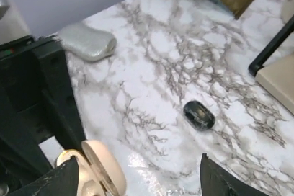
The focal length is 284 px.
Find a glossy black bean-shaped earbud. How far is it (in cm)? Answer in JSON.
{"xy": [199, 114], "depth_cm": 51.3}
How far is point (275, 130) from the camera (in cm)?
51.0
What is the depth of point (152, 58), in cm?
63.3
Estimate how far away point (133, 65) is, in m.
0.626
